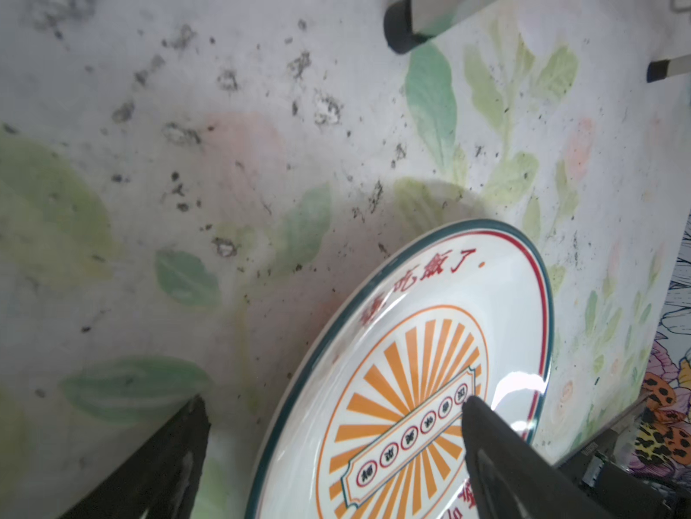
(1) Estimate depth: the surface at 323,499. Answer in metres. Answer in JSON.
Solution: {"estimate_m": 0.128}
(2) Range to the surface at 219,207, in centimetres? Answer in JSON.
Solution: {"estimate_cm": 8.8}
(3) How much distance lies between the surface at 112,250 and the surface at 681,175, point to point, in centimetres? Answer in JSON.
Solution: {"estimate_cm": 61.5}
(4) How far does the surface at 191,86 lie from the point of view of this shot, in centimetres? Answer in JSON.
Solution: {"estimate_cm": 7.8}
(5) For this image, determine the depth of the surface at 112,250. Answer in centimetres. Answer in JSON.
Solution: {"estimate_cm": 7.6}
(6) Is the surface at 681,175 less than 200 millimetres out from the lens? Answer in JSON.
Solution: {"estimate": false}
